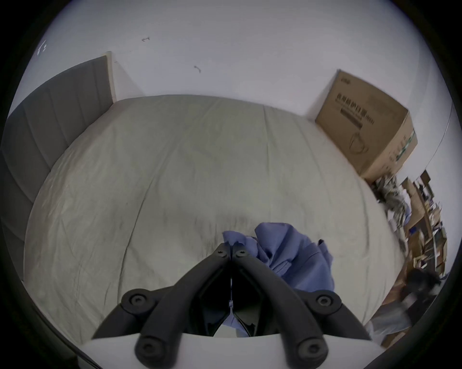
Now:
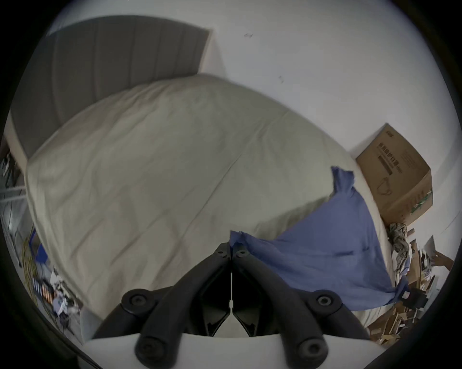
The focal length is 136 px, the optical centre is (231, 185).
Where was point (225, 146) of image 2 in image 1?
[116, 228]
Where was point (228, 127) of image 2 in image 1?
[119, 192]
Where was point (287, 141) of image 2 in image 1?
[200, 161]
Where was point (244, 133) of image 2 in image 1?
[137, 189]
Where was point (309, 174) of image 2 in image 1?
[233, 203]
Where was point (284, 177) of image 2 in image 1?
[187, 239]
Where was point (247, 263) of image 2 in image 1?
on the gripper
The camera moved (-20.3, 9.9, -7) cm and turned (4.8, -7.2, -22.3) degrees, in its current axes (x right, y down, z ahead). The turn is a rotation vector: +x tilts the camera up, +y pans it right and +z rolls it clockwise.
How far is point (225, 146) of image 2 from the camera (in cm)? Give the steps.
Match in image 1: (116, 228)
Lens distortion: too large to triangulate
Depth: about 28.9 cm
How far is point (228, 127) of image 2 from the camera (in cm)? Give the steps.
Match in image 1: (119, 192)
Lens distortion: too large to triangulate
Depth: about 34.2 cm
